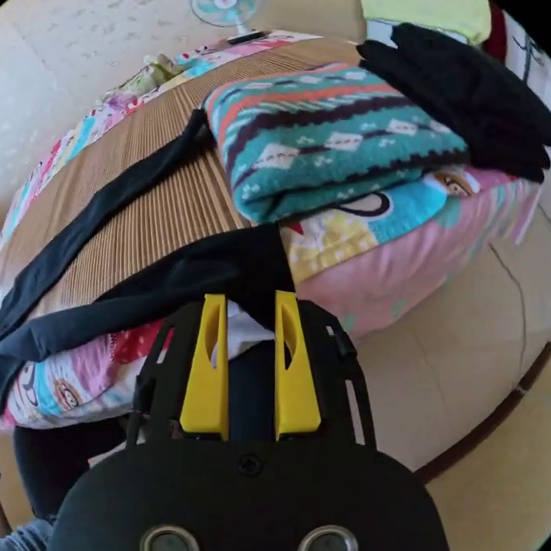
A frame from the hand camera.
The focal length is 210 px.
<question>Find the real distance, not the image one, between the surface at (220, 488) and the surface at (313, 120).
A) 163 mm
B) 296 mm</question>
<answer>B</answer>
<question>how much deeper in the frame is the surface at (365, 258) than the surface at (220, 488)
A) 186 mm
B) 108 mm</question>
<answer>A</answer>
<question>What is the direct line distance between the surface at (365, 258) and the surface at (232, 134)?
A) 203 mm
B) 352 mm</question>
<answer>A</answer>
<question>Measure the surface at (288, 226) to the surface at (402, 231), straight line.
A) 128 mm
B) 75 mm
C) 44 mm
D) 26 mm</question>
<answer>A</answer>
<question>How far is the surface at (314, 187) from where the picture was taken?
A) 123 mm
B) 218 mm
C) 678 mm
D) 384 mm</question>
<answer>B</answer>
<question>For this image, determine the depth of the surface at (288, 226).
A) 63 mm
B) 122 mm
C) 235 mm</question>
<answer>C</answer>
